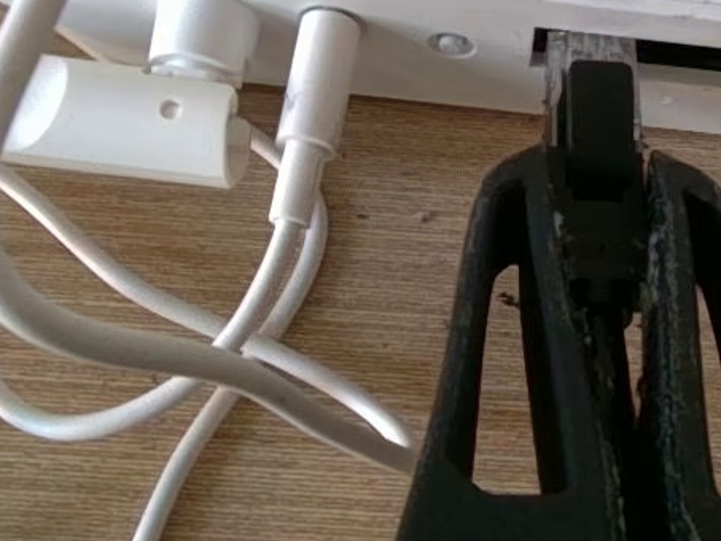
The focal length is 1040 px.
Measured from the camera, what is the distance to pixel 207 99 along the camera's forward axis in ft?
0.452

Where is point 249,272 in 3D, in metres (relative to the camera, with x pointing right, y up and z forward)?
(-0.017, 0.000, 0.166)

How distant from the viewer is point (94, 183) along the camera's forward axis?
17.3 cm

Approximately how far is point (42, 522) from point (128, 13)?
0.245 ft

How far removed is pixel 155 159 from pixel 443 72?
0.145ft

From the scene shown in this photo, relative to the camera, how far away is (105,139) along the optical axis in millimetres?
140

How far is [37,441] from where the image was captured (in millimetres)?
163

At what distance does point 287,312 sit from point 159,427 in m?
0.025

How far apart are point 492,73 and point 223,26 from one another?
3.9cm

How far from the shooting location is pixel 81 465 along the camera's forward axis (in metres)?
0.161

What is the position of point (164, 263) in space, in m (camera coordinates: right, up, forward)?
(-0.030, 0.001, 0.169)

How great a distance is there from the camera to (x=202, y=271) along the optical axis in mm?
167

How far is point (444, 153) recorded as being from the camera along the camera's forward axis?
16.9 centimetres

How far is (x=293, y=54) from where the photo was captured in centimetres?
15.6

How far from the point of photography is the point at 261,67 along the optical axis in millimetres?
162

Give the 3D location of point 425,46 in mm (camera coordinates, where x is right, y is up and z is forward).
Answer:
(10, 32, 148)
